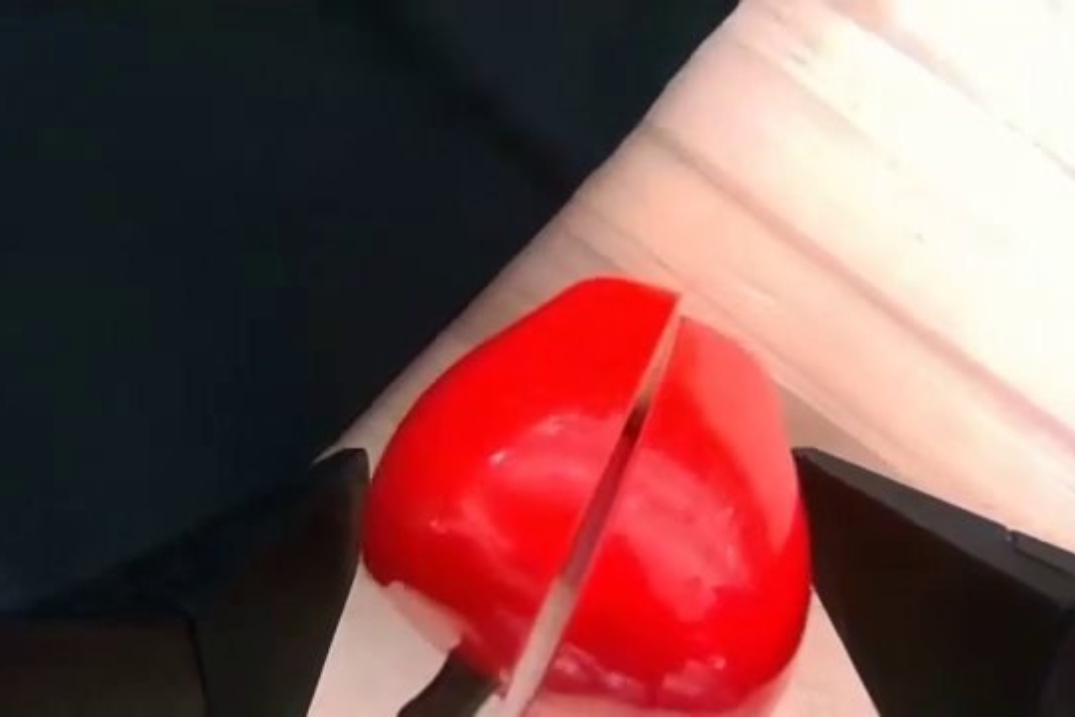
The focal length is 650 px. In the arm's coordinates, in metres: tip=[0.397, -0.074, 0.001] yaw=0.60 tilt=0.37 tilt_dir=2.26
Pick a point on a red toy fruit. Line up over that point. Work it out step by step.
Red toy fruit: at (582, 502)
Where the gripper would land: (589, 471)
Error right in the picture ~ -0.004 m
Error up in the picture ~ 0.004 m
Picture right, in the arm's axes = (cos(yaw), sin(yaw)) = (cos(0.60), sin(0.60)) = (0.825, 0.565)
Picture up, in the arm's axes = (-sin(yaw), cos(yaw)) = (-0.565, 0.825)
Move = error right * picture right + error up * picture up = -0.004 * (0.825, 0.565) + 0.004 * (-0.565, 0.825) = (-0.006, 0.001) m
Goal = tip + move = (0.397, -0.074) + (-0.006, 0.001) = (0.391, -0.073) m
Distance to move = sqrt((-0.006)**2 + 0.001**2) = 0.006 m
Lined up before the move (within 0.02 m)? 0.006 < 0.02, so yes
